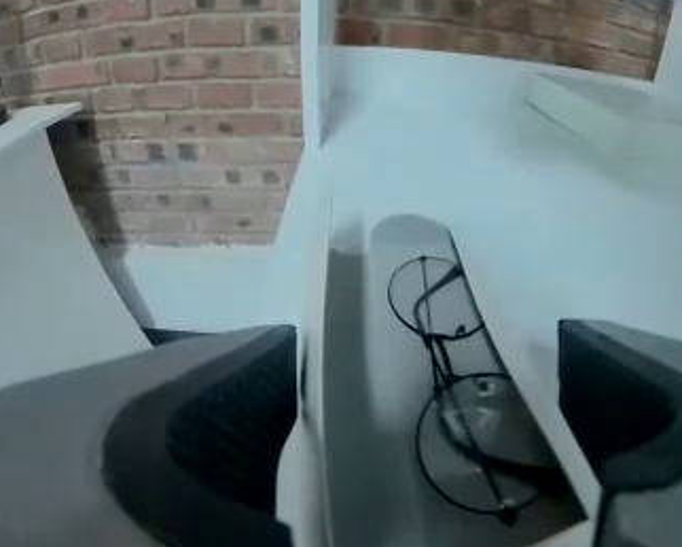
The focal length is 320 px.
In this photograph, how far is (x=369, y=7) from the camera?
0.433 meters

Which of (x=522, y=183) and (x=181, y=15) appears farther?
(x=181, y=15)

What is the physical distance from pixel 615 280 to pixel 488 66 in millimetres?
442

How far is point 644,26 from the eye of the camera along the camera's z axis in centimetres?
34.9

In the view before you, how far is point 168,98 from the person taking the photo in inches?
22.60

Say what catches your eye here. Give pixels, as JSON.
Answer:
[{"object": "open glasses case", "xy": [392, 272]}]

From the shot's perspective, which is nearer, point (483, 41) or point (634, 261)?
point (634, 261)

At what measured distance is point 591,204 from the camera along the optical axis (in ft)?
0.763

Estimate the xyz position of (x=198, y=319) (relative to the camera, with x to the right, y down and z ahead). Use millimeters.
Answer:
(-414, 142, 978)

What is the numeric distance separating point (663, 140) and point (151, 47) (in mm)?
891

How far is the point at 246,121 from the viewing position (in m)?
0.606

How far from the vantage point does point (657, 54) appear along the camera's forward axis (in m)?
0.387

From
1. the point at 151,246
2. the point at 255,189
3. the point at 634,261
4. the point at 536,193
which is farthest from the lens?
the point at 151,246

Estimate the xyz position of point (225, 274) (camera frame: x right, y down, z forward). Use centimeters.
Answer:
(-29.7, 1.0, 86.6)

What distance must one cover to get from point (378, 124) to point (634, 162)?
35.8 cm

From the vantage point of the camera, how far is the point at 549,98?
38.9cm

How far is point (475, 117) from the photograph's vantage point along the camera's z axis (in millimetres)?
409

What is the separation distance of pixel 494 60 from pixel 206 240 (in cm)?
77.9
